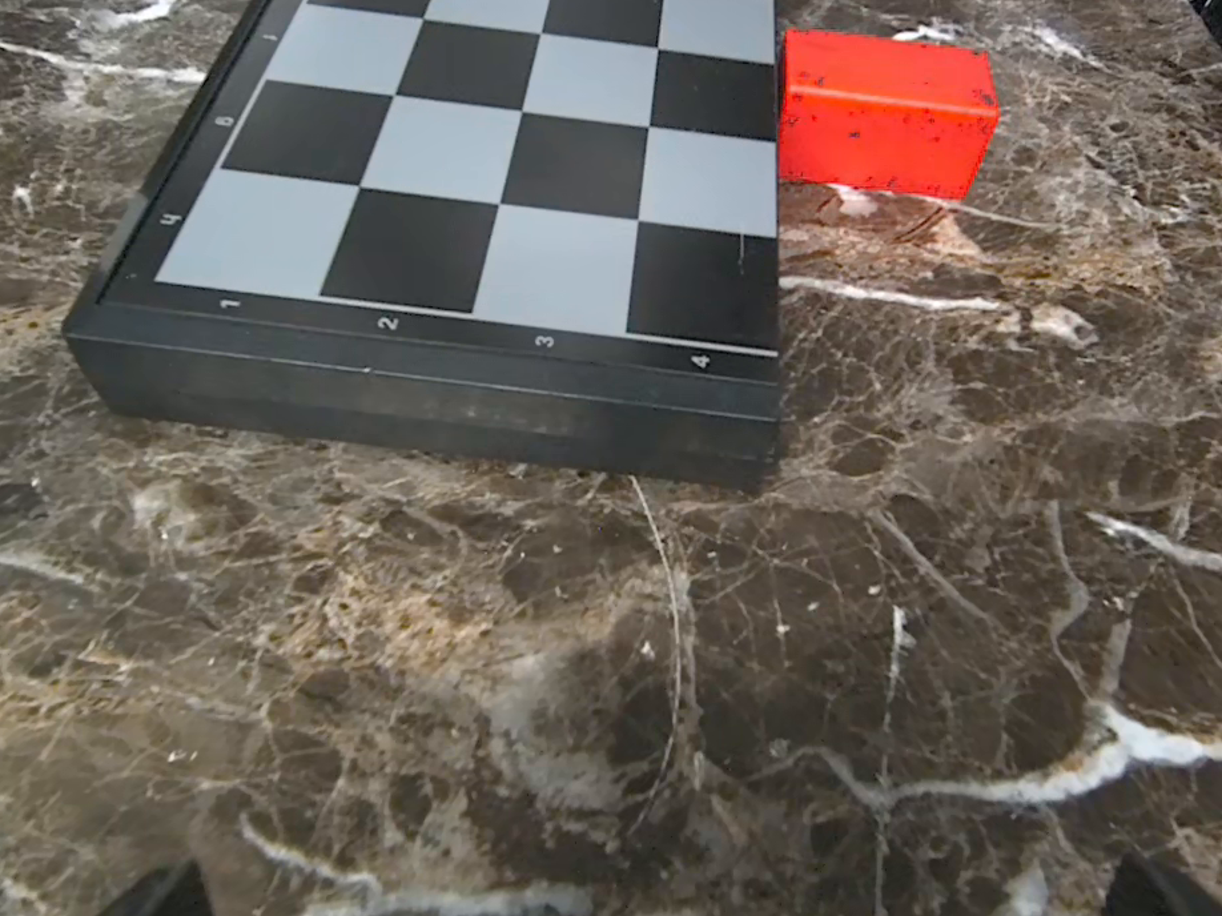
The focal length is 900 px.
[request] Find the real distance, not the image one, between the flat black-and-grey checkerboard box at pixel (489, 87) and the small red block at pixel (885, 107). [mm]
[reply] Going straight from the flat black-and-grey checkerboard box at pixel (489, 87) to the small red block at pixel (885, 107) covers 105 mm.
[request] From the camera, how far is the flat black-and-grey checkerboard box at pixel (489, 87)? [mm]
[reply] The flat black-and-grey checkerboard box at pixel (489, 87) is at a depth of 228 mm.
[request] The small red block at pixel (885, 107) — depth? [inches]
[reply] From the lens, the small red block at pixel (885, 107) is about 9.5 in away.
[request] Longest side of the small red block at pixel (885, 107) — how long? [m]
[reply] The overall length of the small red block at pixel (885, 107) works out to 0.058 m.
